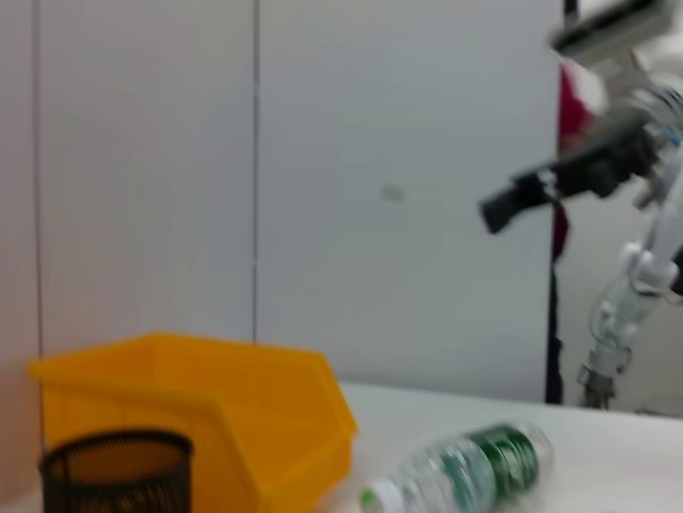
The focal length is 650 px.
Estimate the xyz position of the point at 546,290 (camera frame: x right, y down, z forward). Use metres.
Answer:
(0.270, 0.039, 0.829)

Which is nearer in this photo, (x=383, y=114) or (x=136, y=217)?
(x=136, y=217)

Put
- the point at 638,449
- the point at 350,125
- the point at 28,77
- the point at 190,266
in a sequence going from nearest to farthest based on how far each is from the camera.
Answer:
1. the point at 28,77
2. the point at 638,449
3. the point at 190,266
4. the point at 350,125

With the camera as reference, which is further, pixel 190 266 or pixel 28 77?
pixel 190 266

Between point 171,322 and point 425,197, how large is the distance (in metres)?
0.361

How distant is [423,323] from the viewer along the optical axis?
2.848ft

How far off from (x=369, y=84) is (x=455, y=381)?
407 mm

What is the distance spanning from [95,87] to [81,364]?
0.804 ft

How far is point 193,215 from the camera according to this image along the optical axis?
754 mm

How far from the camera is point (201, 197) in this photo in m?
0.770

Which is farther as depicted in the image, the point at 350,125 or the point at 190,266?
the point at 350,125

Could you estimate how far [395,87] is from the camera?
851mm

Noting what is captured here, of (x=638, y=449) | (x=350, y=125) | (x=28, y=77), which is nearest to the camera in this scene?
(x=28, y=77)

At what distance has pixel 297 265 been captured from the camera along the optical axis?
90.3cm

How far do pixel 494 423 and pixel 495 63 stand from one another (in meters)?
0.439

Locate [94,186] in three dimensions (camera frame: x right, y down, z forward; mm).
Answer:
(-216, -66, 591)

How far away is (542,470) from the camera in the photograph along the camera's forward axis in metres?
0.523

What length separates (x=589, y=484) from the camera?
1.833 feet

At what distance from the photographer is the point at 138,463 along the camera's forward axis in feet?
1.291

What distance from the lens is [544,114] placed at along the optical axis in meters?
0.815

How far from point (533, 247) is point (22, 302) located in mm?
589

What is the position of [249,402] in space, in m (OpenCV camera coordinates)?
(-0.073, 0.123, 0.558)

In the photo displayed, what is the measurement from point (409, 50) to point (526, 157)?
0.204 metres
